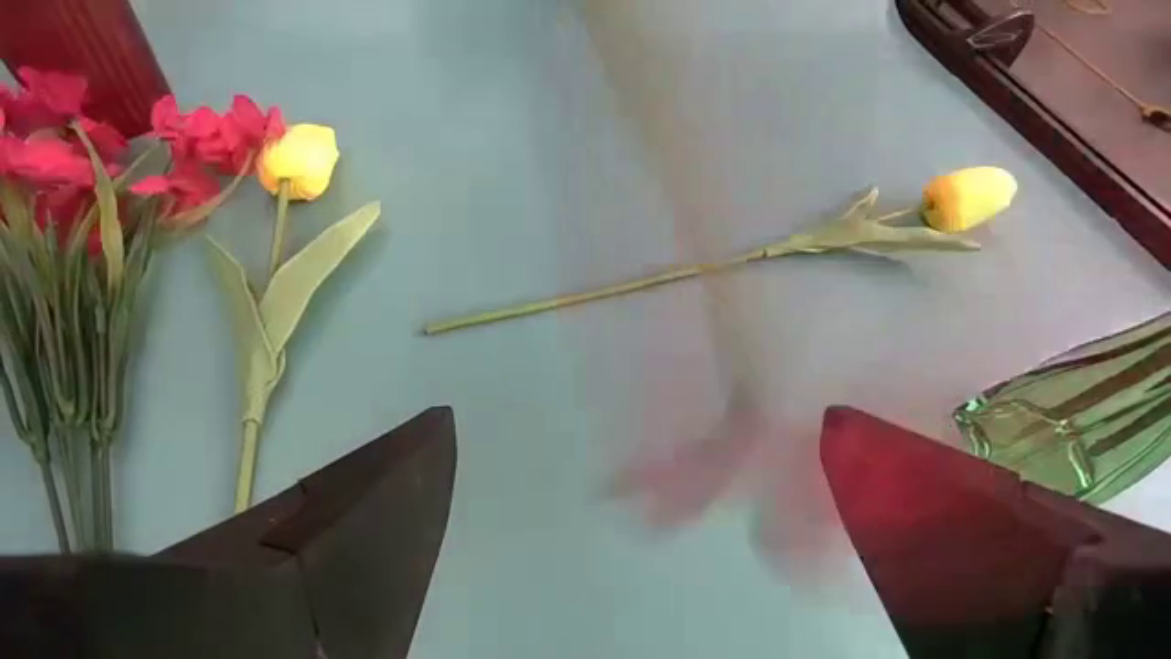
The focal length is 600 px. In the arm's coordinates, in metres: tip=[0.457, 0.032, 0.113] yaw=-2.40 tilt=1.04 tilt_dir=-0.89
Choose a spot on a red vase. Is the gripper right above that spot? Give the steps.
Red vase: at (63, 35)
Where the gripper would land: (589, 600)
Gap right in the image ≈ -0.247 m
Gap up in the image ≈ 0.213 m
Image right, in the arm's axes = (cos(yaw), sin(yaw)) = (cos(-2.40), sin(-2.40)) = (-0.737, -0.675)
Image up, in the arm's axes = (-sin(yaw), cos(yaw)) = (0.675, -0.737)
Move = gap right × image right + gap up × image up = -0.247 × (-0.737, -0.675) + 0.213 × (0.675, -0.737) = (0.326, 0.010) m
Target = tip + move = (0.457, 0.032) + (0.326, 0.010) = (0.783, 0.042) m
Distance to move = √(0.326² + 0.010²) = 0.326 m
Lined up (within 0.02 m)? 0.326 ≥ 0.02, so no
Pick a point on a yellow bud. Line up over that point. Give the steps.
Yellow bud: at (299, 158)
Where the gripper would land: (589, 600)
Gap right in the image ≈ -0.142 m
Gap up in the image ≈ 0.181 m
Image right, in the arm's axes = (cos(yaw), sin(yaw)) = (cos(-2.40), sin(-2.40)) = (-0.737, -0.675)
Image up, in the arm's axes = (-sin(yaw), cos(yaw)) = (0.675, -0.737)
Move = gap right × image right + gap up × image up = -0.142 × (-0.737, -0.675) + 0.181 × (0.675, -0.737) = (0.227, -0.038) m
Target = tip + move = (0.457, 0.032) + (0.227, -0.038) = (0.684, -0.006) m
Distance to move = √(0.227² + (-0.038)²) = 0.230 m
Lined up to begin with (within 0.02 m)? 0.230 ≥ 0.02, so no
